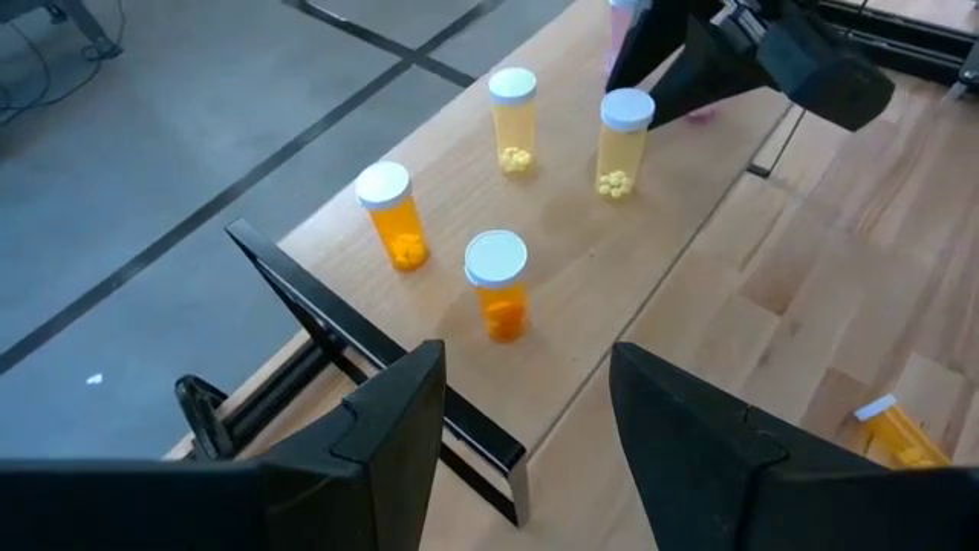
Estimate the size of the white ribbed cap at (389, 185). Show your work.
Physical size ≈ 2.6 cm
Endpoints: (355, 185), (409, 185)
Apparent size = 409 - 355 = 54 px
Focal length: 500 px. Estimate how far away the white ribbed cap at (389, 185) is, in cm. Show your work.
Depth = focal length · physical size / apparent size = 500 · 2.6 / 54 = 24.1 cm
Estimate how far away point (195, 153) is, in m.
1.844
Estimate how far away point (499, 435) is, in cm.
19.3
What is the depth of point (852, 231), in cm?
44.3
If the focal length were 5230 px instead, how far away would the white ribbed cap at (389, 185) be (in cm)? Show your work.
Depth = focal length · physical size / apparent size = 5230 · 2.6 / 54 = 251.8 cm
